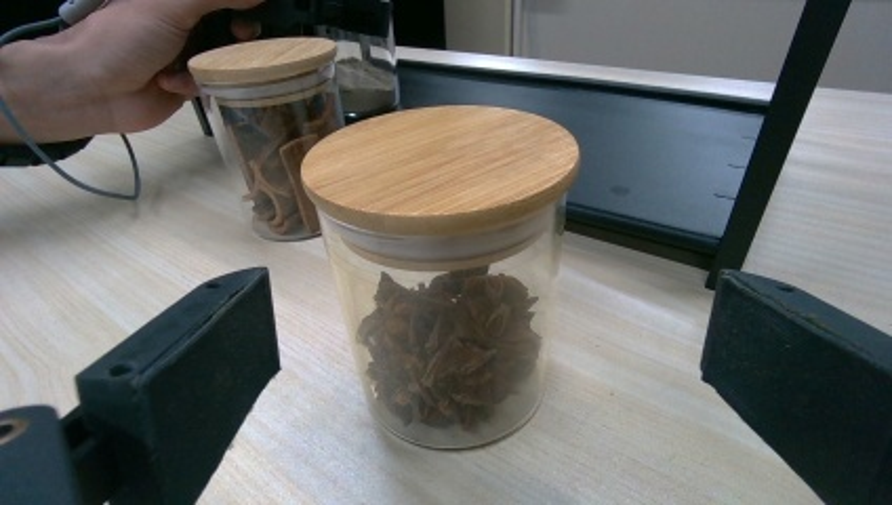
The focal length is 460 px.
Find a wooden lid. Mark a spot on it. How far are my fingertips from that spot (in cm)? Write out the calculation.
Where the fingertips would meet: at (481, 279), depth ≈ 11.2 cm
Wooden lid: at (255, 62), depth ≈ 19.7 cm
Forward = object depth - fingertip depth = 19.7 - 11.2 = 8.5 cm
Right of the fingertips ≈ -9.1 cm
Down from the fingertips ≈ -8.9 cm
Total distance = √(forward² + right² + down²) = √(8.5² + (-9.1)² + (-8.9)²) = 15.3 cm
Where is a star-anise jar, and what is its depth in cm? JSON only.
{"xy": [438, 182], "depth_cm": 9.9}
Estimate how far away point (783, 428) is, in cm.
7.4
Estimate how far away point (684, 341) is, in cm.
16.9
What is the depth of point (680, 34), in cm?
141.3
